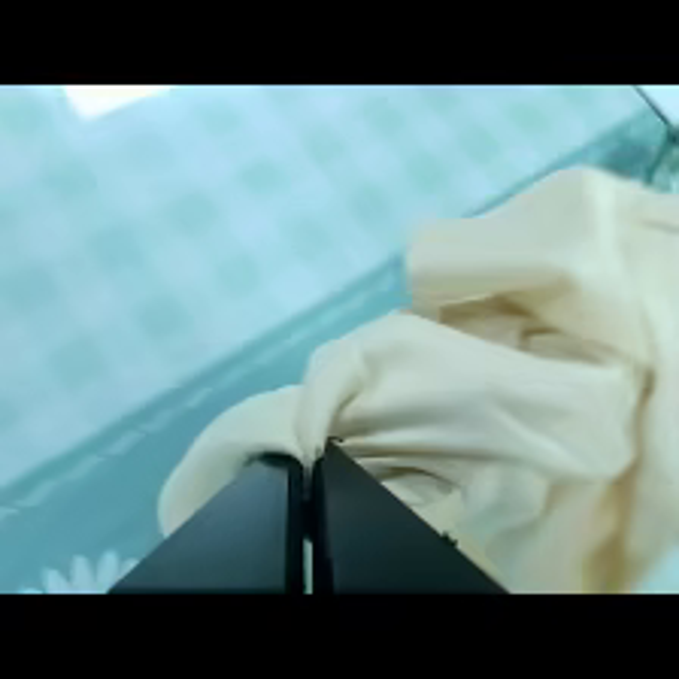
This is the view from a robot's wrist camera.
Input: Give me the range from the camera to the point at (59, 286). Round it.
Output: 58 cm.
Input: Distance of the point at (110, 128) relative to the point at (68, 143)? Round it.
Output: 4 cm.
Input: Of the point at (250, 244) and the point at (62, 441), which one is farther from the camera?
Output: The point at (250, 244).
Input: Checking: how far is the point at (110, 128) from my camera right now? Round it.
Output: 63 cm.
